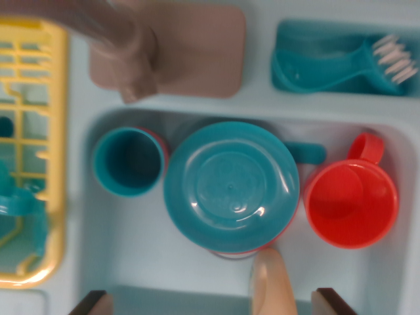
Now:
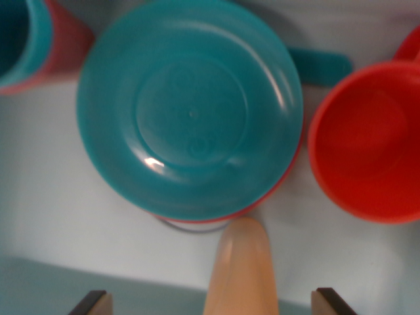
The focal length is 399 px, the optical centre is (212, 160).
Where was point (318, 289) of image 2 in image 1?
on the gripper
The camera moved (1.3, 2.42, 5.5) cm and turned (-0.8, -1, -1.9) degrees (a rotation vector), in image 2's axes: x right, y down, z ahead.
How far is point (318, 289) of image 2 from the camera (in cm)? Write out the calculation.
In image 1: it moves with the camera, so can't triangulate
Estimated depth ≈ 13.8 cm
